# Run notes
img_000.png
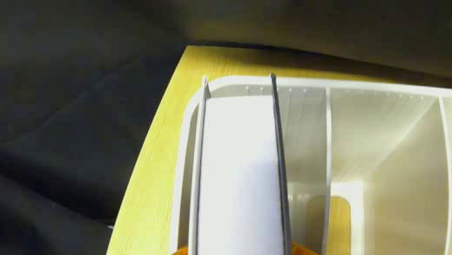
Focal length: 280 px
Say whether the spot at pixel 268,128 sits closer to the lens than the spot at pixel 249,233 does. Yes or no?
No
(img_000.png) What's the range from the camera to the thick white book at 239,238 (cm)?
10.3 centimeters
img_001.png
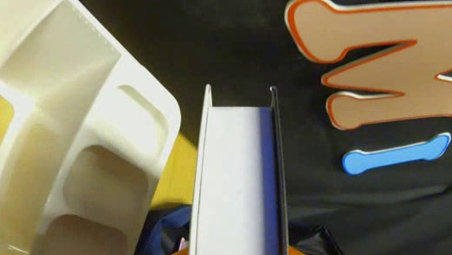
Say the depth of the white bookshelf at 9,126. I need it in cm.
27.0 centimeters
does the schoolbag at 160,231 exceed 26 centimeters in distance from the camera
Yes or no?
Yes
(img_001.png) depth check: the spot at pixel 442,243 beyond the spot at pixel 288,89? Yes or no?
Yes
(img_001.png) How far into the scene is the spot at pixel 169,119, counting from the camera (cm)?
28.9 centimeters
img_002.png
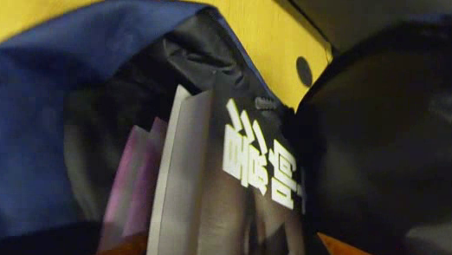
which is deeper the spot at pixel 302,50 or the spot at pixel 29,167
The spot at pixel 302,50
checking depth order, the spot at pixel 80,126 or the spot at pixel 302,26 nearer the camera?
The spot at pixel 80,126
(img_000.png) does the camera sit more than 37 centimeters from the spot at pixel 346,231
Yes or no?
No
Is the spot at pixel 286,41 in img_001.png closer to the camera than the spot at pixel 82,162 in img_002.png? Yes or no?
No
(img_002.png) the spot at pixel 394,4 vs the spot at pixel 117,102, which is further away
The spot at pixel 394,4
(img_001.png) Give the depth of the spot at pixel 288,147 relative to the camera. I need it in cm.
53.3 centimeters
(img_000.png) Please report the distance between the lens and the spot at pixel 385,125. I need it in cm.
19.5 centimeters
